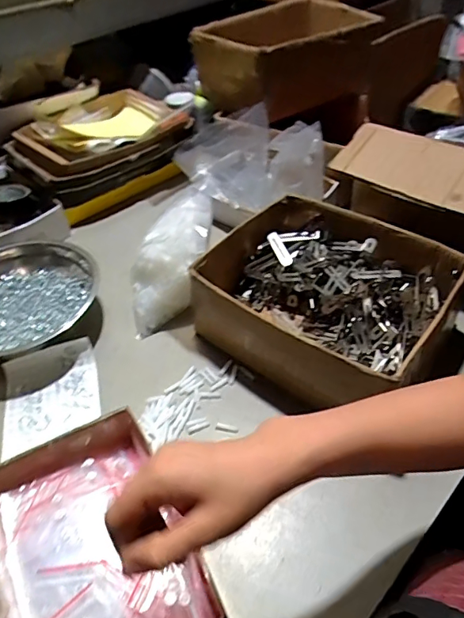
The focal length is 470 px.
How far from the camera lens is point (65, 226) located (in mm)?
892

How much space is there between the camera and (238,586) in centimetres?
46.9

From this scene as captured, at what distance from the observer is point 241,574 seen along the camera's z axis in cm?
47.6

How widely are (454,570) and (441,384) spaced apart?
14.9 centimetres

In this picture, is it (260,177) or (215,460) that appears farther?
(260,177)

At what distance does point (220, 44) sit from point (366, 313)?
58.2 centimetres

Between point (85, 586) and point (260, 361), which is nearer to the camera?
point (85, 586)

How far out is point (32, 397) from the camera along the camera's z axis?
0.648 m

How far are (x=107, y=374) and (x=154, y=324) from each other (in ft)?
0.346

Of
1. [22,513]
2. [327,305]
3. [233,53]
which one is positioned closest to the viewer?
[22,513]

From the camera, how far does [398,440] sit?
1.202ft

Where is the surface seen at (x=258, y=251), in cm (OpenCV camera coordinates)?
(4.2, -9.2, 74.9)

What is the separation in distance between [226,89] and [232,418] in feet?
2.236

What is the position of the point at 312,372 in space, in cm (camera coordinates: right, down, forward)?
(9.8, 7.7, 57.4)

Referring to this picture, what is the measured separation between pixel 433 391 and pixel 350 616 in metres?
0.245

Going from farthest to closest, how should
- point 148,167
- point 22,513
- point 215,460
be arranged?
point 148,167
point 22,513
point 215,460

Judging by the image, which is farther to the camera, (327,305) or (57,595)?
(327,305)

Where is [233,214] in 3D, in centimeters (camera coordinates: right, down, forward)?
(0.4, -17.4, 87.0)

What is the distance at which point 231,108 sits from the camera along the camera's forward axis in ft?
3.247

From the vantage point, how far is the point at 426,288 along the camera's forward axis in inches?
26.47

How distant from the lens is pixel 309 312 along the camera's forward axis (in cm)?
71.1

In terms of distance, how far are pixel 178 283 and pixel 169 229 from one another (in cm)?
7.9

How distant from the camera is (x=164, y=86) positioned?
112.7 cm
